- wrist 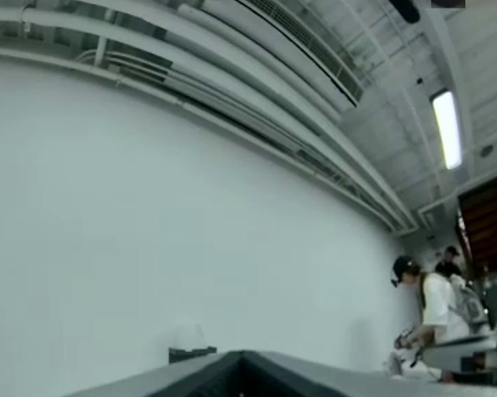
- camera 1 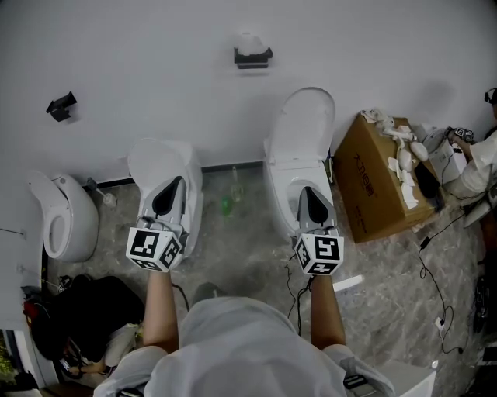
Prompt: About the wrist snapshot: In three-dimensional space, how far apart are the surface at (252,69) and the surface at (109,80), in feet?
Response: 3.3

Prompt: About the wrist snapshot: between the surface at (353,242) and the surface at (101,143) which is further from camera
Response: surface at (353,242)

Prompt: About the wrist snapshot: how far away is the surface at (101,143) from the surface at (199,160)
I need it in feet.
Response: 2.0

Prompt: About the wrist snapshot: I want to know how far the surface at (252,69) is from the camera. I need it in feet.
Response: 4.5

